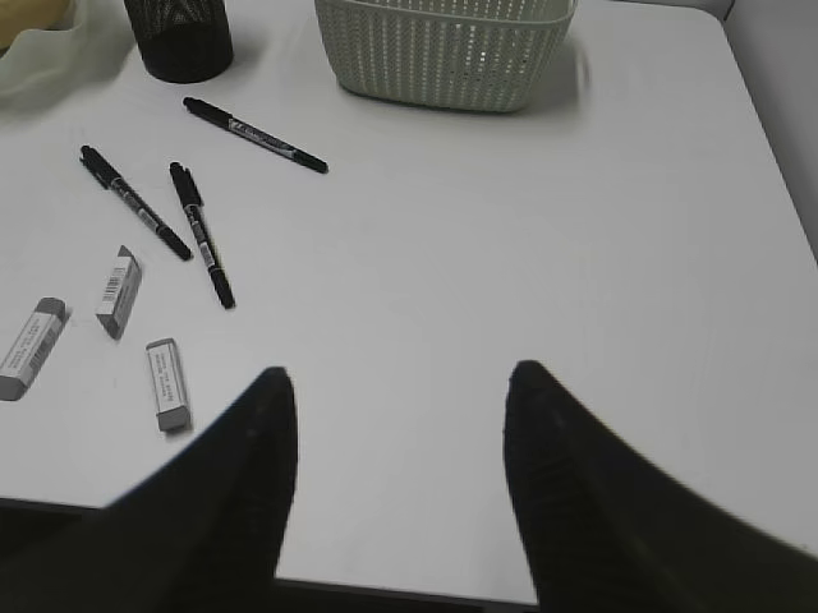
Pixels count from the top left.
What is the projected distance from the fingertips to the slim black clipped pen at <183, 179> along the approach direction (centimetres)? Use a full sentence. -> In the pointing direction, the distance still to close between the jaws and the slim black clipped pen at <183, 179> is 34.8 cm.
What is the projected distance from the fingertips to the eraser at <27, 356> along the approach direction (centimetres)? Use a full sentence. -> In the pointing direction, the distance still to close between the jaws and the eraser at <27, 356> is 21.7 cm.
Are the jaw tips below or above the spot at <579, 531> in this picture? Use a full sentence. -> In the picture, the jaw tips are above the spot at <579, 531>.
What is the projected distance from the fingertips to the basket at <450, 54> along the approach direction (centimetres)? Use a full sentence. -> In the pointing direction, the distance still to close between the jaws and the basket at <450, 54> is 39.9 cm.
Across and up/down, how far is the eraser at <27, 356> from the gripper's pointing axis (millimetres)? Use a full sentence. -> The sideways and vertical offset from the gripper's axis to the eraser at <27, 356> is 212 mm to the left and 115 mm down.
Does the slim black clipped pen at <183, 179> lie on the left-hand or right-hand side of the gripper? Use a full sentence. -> Relative to the gripper, the slim black clipped pen at <183, 179> is on the left.
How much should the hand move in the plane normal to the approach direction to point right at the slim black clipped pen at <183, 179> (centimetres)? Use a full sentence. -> The in-plane displacement from the gripper axis to the slim black clipped pen at <183, 179> amounts to 15.3 cm to the left and 4.7 cm down.
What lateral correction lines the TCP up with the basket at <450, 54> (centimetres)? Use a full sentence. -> The TCP must translate sideways to align with the basket at <450, 54>, by 4.1 cm to the right.
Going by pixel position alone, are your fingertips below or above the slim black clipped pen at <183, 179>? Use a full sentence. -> The fingertips appear below the slim black clipped pen at <183, 179> in the image.
